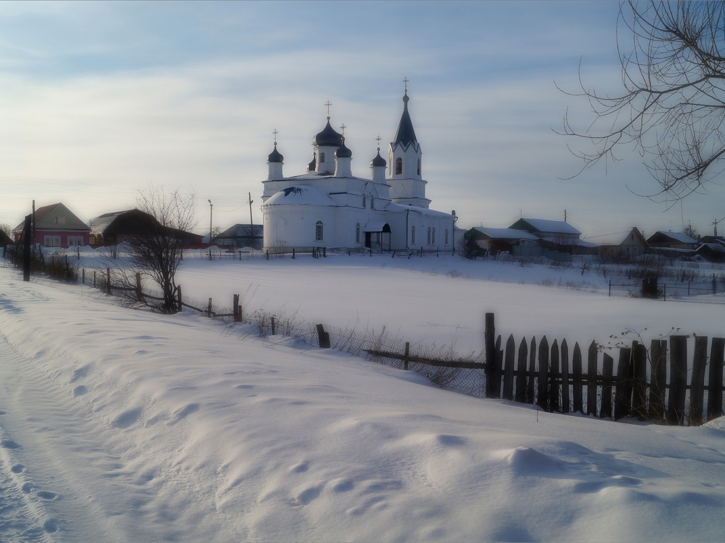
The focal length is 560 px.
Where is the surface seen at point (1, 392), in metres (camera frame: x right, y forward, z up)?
(-3.83, 5.88, -1.29)

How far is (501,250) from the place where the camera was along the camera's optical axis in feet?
230

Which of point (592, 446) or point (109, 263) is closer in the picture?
point (592, 446)

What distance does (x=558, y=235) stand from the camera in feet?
263

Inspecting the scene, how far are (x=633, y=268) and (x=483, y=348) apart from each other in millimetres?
33582

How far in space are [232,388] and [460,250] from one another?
58.0 m

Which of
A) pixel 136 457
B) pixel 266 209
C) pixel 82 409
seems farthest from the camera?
pixel 266 209

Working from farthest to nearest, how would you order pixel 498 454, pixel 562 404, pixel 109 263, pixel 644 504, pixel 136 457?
pixel 109 263, pixel 562 404, pixel 136 457, pixel 498 454, pixel 644 504

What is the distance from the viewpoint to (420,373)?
334 inches

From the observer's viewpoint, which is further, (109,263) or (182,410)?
(109,263)

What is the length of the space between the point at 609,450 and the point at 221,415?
3.03 metres

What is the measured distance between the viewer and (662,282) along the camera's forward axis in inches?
1143

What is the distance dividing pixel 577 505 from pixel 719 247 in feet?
237

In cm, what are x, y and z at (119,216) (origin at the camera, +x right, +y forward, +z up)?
(-2469, 5646, 560)

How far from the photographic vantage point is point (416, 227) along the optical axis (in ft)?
189

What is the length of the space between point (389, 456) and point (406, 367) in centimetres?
493

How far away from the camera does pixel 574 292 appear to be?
24.3m

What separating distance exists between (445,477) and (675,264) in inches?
2002

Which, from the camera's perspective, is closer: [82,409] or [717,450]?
[717,450]

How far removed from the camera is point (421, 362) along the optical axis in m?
8.35

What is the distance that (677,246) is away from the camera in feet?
241

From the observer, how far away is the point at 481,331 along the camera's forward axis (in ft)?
41.6

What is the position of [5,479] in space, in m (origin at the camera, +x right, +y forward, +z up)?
(-2.44, 3.78, -1.42)
